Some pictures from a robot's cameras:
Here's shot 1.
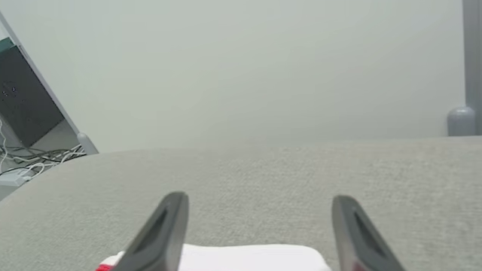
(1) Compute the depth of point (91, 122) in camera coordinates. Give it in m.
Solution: 1.020 m
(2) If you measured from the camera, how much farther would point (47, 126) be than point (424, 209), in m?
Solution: 1.750 m
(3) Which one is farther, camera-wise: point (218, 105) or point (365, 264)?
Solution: point (218, 105)
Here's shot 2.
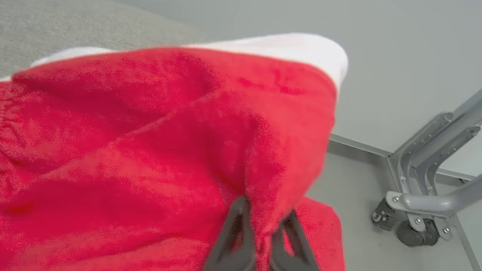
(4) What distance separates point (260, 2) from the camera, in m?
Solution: 0.618 m
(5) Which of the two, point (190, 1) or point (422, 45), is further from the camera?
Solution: point (422, 45)
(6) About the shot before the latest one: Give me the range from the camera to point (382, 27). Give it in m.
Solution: 0.533 m
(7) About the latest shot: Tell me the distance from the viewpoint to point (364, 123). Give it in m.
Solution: 0.858 m
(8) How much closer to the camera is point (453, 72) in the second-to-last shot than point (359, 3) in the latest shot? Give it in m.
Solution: 0.121 m
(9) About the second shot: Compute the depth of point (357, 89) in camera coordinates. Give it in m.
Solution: 0.775 m
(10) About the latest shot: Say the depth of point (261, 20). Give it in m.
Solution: 0.638 m
